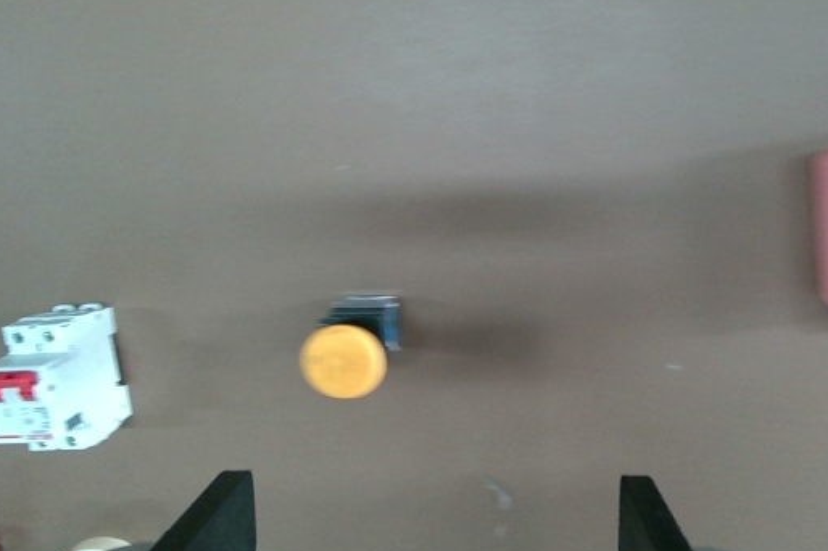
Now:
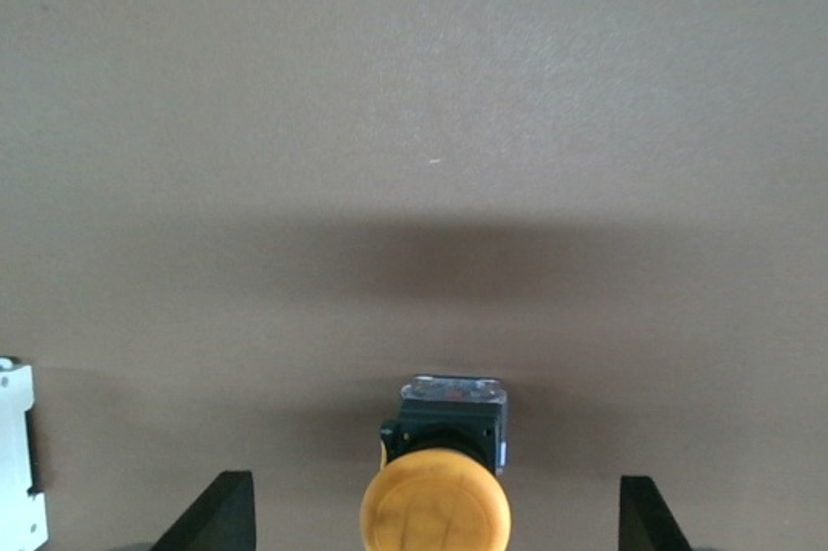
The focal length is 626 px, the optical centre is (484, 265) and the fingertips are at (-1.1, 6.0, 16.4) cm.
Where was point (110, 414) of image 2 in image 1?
[164, 334]
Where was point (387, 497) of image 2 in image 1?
[314, 348]
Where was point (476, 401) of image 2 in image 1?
[376, 307]
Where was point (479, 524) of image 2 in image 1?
[362, 360]
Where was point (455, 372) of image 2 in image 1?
[371, 293]
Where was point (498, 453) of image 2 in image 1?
[387, 334]
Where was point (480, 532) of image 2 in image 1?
[363, 364]
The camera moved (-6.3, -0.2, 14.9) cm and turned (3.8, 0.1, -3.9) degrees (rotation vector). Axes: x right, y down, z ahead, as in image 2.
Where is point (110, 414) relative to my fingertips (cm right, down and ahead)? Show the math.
Match in image 1: (164, 334)
Lens distortion: small
Corrected for the turn = (164, 334) rotated by (-3.8, -0.1, 3.9) degrees = (155, 354)
Parallax in y = 354 − 414 = -60 px
Pixels from centre = 354 − 265 = 89 px
Depth = (focal length × move down − pixels from centre × move ahead) / parallax = (626 × (-0.2) − 89 × 14.9) / (-60) = (-125.2 − 1326.1) / (-60) = -1451.3 / (-60) = 24.2 cm
Right of the camera ≈ -14.6 cm
Down from the camera ≈ 5.9 cm
Offset = (right, down, depth) − fingertips = (-14.6, 5.9, 24.2) − (-1.1, 6.0, 16.4) = (-13.5, -0.1, 7.8) cm
Is that point where the fingertips would close? no
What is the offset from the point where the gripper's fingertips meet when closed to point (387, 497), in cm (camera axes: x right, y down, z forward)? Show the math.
Match in image 1: (314, 348)
Lens distortion: small
Corrected for the turn = (314, 348) rotated by (-3.8, -0.1, 3.9) degrees = (304, 379)
Parallax in y = 379 − 497 = -118 px
Pixels from centre = 379 − 265 = 114 px
Depth = (focal length × move down − pixels from centre × move ahead) / parallax = (626 × (-0.2) − 114 × 14.9) / (-118) = (-125.2 − 1698.6) / (-118) = -1823.8 / (-118) = 15.5 cm
Right of the camera = (x − centre x) × depth / focal length = (387 − 484) × 15.5 / 626 = -2.4 cm
Down from the camera = (y − centre y) × depth / focal length = (497 − 265) × 15.5 / 626 = 5.7 cm
Offset = (right, down, depth) − fingertips = (-2.4, 5.7, 15.5) − (-1.1, 6.0, 16.4) = (-1.3, -0.3, -0.9) cm
Is that point where the fingertips would close? yes
